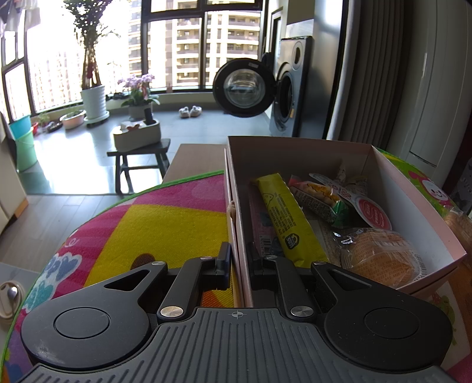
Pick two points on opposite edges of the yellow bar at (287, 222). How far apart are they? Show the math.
Real span ≈ 2.6 cm
Endpoints: (275, 229), (304, 214)
Span in the image = √((304 - 275)² + (229 - 214)²) = 33 px
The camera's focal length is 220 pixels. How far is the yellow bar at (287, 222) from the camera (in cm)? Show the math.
Distance = focal length · real span / span in the image = 220 · 2.6 / 33 = 17.3 cm
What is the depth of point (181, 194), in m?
0.259
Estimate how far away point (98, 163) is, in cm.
132.1
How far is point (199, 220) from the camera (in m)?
0.223
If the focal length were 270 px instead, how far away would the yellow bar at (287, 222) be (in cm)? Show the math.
Distance = focal length · real span / span in the image = 270 · 2.6 / 33 = 21.3 cm
